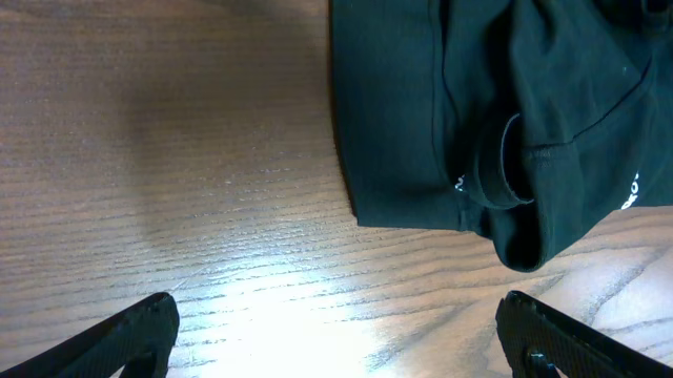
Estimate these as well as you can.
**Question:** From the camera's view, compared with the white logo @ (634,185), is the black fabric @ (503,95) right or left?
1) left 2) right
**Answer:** 1) left

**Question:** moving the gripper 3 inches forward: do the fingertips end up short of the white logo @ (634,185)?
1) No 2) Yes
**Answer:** 2) Yes

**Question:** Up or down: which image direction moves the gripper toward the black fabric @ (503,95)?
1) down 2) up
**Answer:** 2) up

